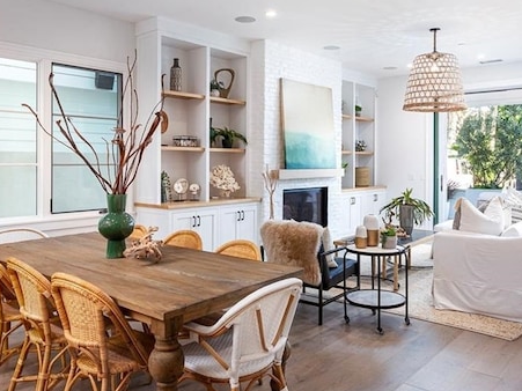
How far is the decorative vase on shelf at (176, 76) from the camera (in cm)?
545.7
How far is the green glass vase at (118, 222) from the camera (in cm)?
275.2
